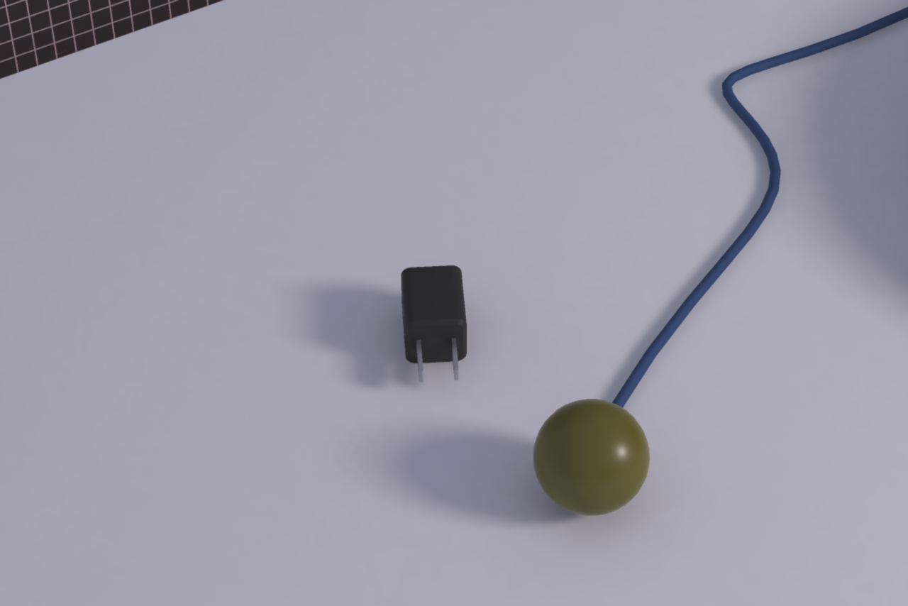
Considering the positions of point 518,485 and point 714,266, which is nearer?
point 518,485

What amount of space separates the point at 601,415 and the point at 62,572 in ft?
0.620

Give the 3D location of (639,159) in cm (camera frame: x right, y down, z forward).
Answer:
(7.5, -5.8, 89.9)

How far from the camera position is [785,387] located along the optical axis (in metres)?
0.813

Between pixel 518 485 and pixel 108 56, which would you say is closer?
pixel 518 485

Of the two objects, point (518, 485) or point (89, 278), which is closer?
point (518, 485)

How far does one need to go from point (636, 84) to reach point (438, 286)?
0.164 metres

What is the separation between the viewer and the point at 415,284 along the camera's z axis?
818mm

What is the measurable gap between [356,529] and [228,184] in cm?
18.3

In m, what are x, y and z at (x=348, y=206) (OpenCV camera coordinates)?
(-0.041, -0.038, 0.880)

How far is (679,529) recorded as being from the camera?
0.767m

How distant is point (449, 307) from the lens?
81.0 centimetres

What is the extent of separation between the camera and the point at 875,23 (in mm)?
953

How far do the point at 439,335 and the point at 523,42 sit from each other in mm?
190

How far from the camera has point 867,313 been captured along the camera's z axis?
839mm

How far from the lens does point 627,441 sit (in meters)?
0.749

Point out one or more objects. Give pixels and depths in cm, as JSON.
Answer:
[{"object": "charger", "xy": [433, 316], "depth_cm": 80.7}]

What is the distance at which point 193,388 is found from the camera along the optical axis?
0.813m
